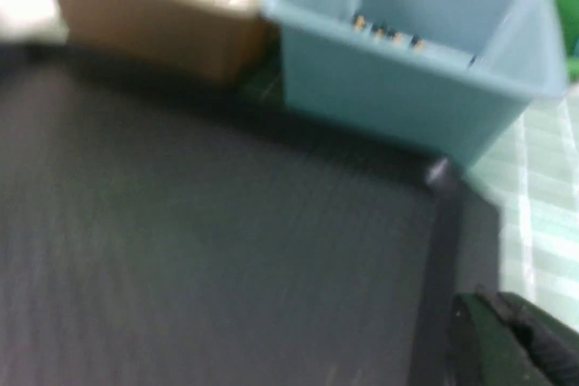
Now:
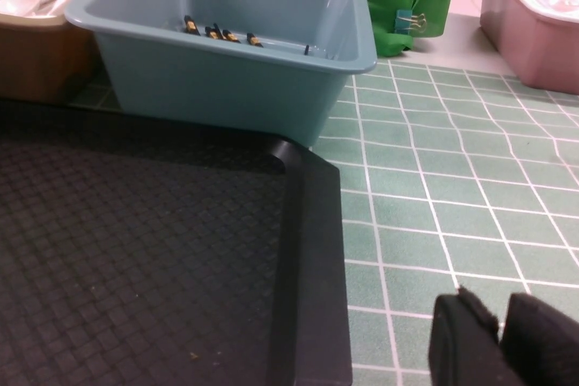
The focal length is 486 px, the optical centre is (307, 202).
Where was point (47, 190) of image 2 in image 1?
[214, 171]
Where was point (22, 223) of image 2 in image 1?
[190, 199]
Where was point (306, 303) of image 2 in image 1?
hidden
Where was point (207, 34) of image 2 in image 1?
[375, 31]
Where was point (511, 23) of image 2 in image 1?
out of view
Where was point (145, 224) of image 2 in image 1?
[297, 221]
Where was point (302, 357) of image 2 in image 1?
out of view
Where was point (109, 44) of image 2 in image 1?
[294, 40]
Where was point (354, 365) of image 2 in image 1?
out of view
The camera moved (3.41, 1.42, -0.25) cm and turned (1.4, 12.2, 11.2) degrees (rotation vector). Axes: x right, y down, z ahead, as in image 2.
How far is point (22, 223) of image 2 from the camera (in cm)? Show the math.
In image 1: (190, 199)
Lens distortion: small
Corrected for the turn = (190, 199) rotated by (-1.4, -12.2, -11.2) degrees = (76, 246)
Parallax in x = 76 − 22 = 54 px
Pixels from centre = 76 − 307 = -231 px
Depth = (focal length × move right − pixels from centre × move ahead) / parallax = (486 × 3.41 − (-231) × (-0.25)) / 54 = (1657.26 − 57.75) / 54 = 1599.51 / 54 = 29.6 cm
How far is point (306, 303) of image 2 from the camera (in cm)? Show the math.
In image 1: hidden, so can't triangulate
Estimated depth ≈ 24.7 cm
